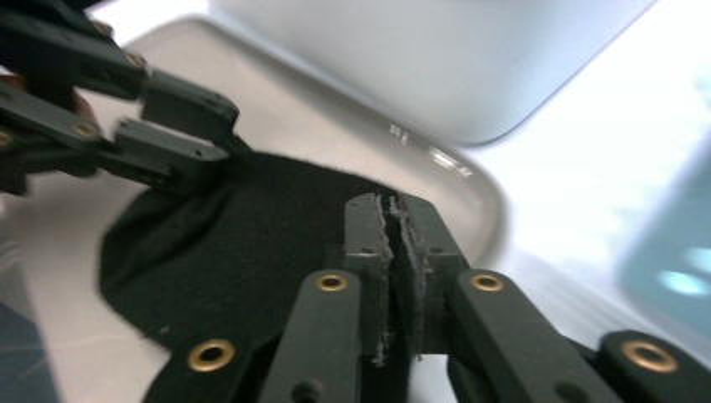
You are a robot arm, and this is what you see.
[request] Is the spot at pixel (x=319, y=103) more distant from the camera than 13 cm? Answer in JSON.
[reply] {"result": true}
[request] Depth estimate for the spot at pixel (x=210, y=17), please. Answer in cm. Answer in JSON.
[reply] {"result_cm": 31}
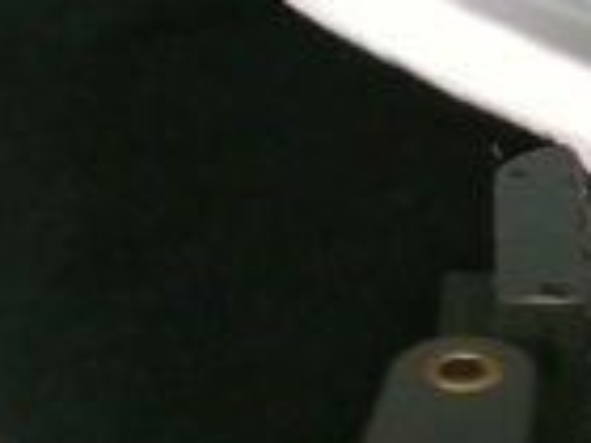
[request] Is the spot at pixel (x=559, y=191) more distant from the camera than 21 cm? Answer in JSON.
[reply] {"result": false}
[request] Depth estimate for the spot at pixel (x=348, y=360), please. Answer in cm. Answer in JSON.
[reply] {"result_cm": 11}
